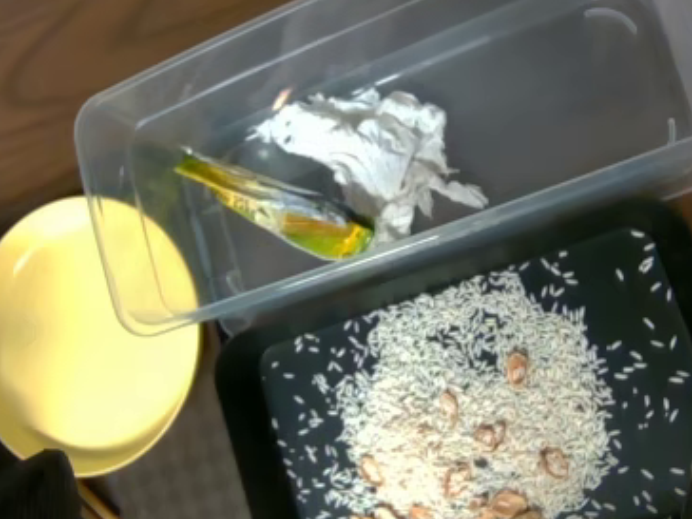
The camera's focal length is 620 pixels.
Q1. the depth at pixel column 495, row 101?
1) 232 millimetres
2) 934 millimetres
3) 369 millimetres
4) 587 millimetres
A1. 3

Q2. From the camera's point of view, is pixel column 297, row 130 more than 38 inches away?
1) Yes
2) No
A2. 2

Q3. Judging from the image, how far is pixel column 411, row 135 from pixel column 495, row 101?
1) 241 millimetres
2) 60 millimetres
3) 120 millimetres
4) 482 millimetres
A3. 2

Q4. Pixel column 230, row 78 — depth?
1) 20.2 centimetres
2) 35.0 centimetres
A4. 2

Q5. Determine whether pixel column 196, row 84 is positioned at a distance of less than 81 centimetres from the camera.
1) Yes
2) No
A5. 1

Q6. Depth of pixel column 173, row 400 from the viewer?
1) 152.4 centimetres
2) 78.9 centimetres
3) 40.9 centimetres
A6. 3

